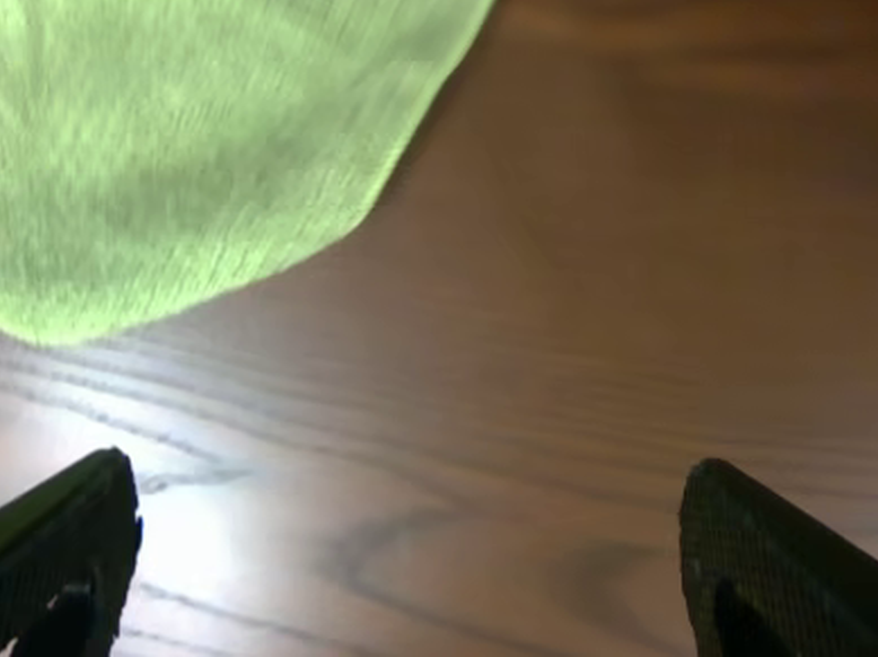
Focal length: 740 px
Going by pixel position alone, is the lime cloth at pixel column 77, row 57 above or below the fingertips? above
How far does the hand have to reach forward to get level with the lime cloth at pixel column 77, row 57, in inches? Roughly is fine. about 8 inches
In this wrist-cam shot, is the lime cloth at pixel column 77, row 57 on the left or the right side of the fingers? left
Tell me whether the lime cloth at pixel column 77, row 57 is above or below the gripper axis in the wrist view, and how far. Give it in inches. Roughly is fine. up 1 inch
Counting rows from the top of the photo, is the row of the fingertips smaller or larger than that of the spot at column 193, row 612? smaller
